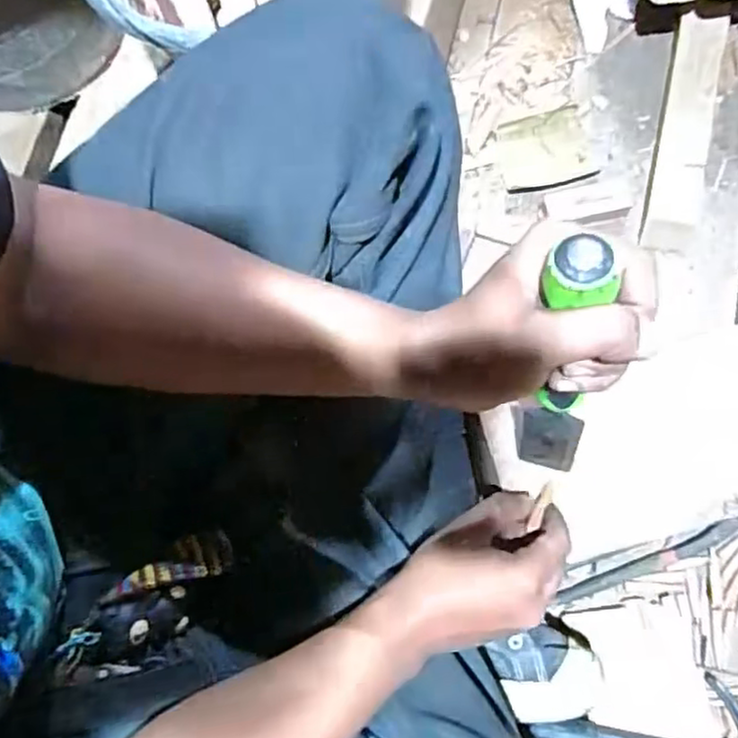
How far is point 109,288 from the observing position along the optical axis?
0.320m

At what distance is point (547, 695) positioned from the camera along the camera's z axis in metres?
0.521

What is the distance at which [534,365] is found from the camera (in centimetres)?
27.3

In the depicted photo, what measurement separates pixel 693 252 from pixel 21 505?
671mm

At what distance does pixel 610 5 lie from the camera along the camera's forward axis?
78.9cm

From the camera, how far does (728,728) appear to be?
23.64 inches

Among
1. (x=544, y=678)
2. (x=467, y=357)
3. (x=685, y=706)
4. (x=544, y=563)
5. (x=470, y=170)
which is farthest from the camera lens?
(x=470, y=170)

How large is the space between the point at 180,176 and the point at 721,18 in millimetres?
687

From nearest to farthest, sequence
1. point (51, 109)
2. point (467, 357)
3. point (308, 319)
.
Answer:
point (467, 357), point (308, 319), point (51, 109)

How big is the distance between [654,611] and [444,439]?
0.916 ft

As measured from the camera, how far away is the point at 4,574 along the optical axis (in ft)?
1.104

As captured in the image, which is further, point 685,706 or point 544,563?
point 685,706

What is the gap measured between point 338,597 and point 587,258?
301 millimetres

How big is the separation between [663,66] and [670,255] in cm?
24.8

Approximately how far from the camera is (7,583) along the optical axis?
1.100ft

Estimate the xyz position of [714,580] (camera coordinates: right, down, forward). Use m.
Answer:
(0.332, 0.203, 0.626)

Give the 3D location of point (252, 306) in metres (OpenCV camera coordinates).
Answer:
(-0.055, -0.030, 0.326)

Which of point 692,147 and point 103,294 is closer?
point 103,294

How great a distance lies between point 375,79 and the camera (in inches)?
12.88

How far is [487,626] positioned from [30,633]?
9.83 inches

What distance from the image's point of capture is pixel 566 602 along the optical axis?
631 mm

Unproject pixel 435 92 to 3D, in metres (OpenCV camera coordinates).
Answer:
(0.035, -0.140, 0.341)
